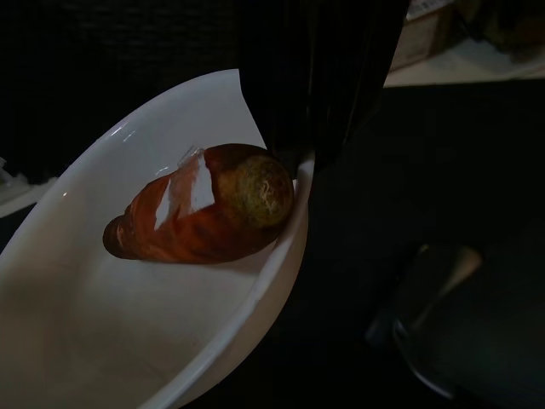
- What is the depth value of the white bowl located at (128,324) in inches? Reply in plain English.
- In camera coordinates, the white bowl located at (128,324) has a depth of 6.1 inches.
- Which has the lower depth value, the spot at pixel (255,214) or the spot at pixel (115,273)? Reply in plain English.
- Of the spot at pixel (255,214) and the spot at pixel (115,273), the camera is closer to the spot at pixel (255,214).
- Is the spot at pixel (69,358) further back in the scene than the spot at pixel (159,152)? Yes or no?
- No.
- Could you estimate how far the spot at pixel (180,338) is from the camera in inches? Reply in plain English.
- The range from the camera to the spot at pixel (180,338) is 5.5 inches.
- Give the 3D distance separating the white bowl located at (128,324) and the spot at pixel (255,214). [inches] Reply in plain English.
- The segment joining the white bowl located at (128,324) and the spot at pixel (255,214) has a length of 4.3 inches.
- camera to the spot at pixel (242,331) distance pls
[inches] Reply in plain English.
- The spot at pixel (242,331) sits 3.0 inches from the camera.
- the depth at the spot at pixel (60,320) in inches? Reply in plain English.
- The spot at pixel (60,320) is at a depth of 6.4 inches.
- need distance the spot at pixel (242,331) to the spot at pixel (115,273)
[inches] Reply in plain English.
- The estimated distance from the spot at pixel (115,273) to the spot at pixel (242,331) is 4.8 inches.
